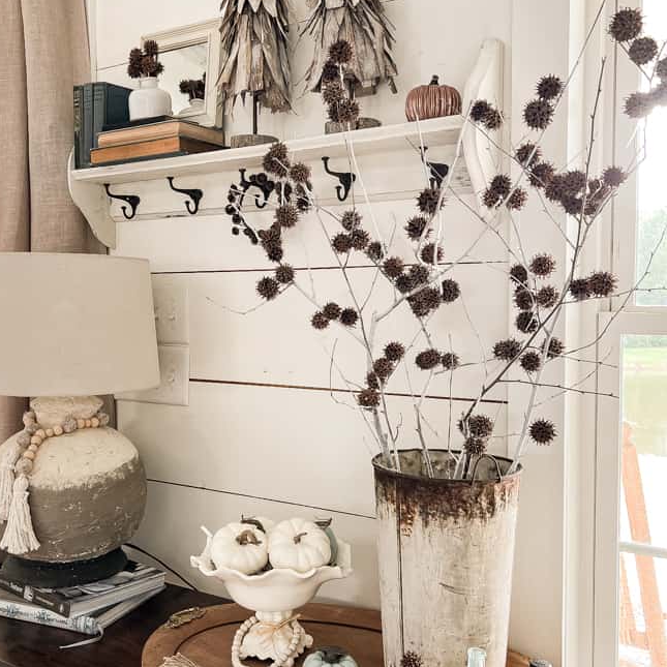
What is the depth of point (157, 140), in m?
1.470
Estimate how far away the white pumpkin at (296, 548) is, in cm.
118.6
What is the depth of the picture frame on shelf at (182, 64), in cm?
157.6
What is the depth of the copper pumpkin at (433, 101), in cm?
119.0
